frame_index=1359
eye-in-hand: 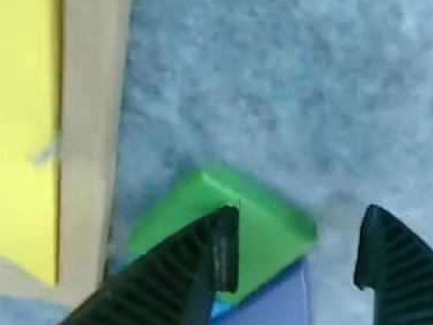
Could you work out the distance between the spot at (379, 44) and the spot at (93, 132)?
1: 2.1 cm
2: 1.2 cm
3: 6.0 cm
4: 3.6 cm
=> 3: 6.0 cm
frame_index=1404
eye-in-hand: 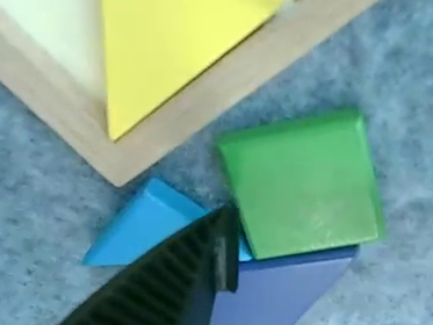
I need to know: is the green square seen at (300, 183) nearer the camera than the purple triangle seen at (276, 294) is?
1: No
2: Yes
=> 2: Yes
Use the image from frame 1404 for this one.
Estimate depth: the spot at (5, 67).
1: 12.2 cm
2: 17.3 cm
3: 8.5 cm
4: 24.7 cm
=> 1: 12.2 cm
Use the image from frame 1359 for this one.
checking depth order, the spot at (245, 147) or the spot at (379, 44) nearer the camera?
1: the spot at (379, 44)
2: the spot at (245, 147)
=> 1: the spot at (379, 44)
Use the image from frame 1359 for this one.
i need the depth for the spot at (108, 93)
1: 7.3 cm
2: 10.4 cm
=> 2: 10.4 cm
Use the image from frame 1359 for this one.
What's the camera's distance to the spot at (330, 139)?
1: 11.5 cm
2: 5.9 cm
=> 1: 11.5 cm
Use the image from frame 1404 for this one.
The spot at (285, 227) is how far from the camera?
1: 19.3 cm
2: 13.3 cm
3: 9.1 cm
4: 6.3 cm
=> 2: 13.3 cm
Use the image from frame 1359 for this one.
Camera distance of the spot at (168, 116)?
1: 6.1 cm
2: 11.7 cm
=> 2: 11.7 cm
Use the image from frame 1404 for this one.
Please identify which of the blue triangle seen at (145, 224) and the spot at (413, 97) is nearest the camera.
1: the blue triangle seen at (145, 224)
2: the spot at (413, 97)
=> 2: the spot at (413, 97)
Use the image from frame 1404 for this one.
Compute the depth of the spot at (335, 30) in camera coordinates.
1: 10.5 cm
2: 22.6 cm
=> 1: 10.5 cm
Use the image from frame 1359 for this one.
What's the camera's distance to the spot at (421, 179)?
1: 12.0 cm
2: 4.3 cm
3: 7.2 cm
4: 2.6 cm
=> 1: 12.0 cm
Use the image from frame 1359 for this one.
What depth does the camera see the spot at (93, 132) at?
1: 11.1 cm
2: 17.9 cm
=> 1: 11.1 cm
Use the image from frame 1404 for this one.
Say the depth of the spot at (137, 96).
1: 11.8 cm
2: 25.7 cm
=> 1: 11.8 cm
